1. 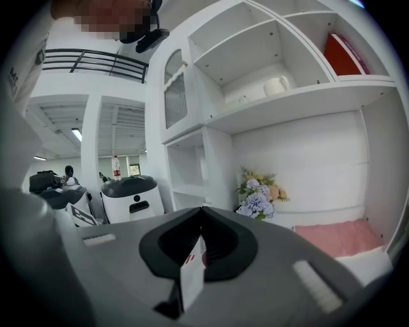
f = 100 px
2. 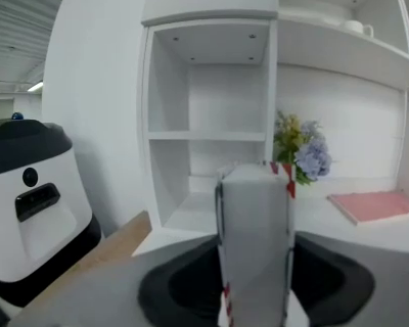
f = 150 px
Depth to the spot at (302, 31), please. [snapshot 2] About 23.6 cm.
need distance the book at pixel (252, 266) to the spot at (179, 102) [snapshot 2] They're about 51.6 cm apart.
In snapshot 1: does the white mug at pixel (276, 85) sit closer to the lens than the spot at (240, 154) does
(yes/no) Yes.
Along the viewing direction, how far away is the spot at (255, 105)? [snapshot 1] The depth is 23.5 cm.
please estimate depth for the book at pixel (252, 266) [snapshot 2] Close to 7.9 cm.
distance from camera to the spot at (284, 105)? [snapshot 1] About 22.1 cm.
